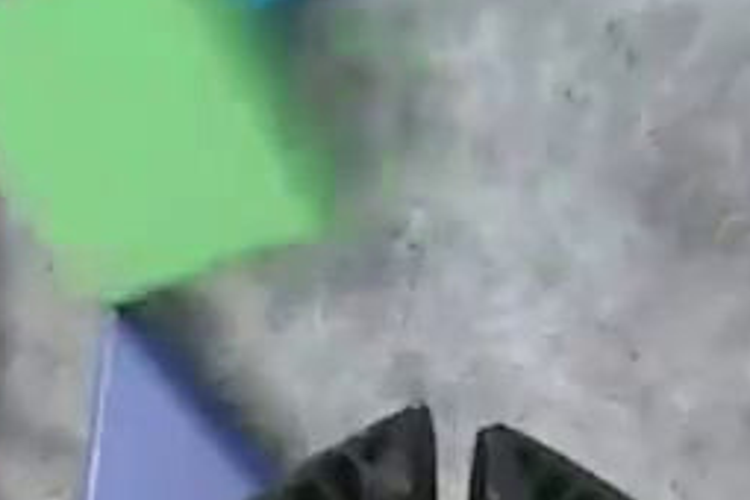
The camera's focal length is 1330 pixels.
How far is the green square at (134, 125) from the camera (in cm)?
14.0
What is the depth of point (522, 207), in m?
0.157
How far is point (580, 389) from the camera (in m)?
0.164
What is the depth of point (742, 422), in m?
0.165
